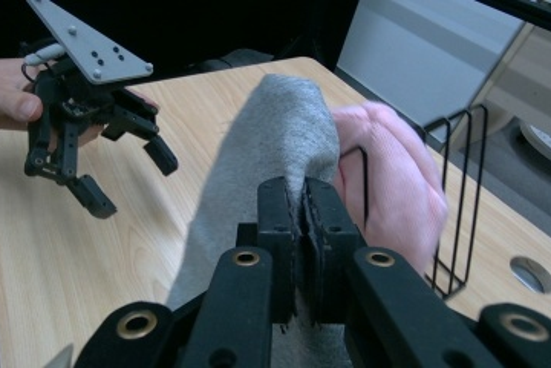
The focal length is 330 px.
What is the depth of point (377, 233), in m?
0.230
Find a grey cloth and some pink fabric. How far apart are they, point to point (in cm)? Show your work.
Grey cloth: at (280, 141), depth ≈ 12.4 cm
Pink fabric: at (403, 227), depth ≈ 22.5 cm
Offset across the image ≈ 9.8 cm
Depth offset = 22.5 − 12.4 = 10.1 cm
Total distance = √(offset across the image² + depth offset²) = √(9.8² + 10.1²) = 14.1 cm
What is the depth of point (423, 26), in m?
1.402
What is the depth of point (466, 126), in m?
1.434
